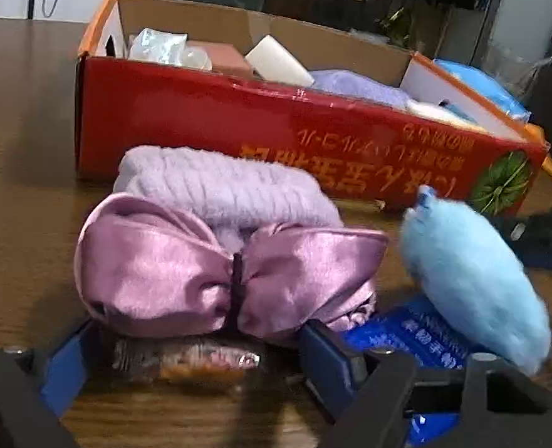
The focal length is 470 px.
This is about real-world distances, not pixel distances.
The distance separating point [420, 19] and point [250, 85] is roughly 369.8cm.
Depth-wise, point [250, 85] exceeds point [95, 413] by 9.2cm.
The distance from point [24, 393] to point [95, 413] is 6.6cm.
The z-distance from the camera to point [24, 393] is 7.5cm.
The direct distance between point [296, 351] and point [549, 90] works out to 63.2cm.
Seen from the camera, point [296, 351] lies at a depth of 18.0cm.
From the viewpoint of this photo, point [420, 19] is 337.1cm away.
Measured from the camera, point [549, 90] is 59.8cm away.
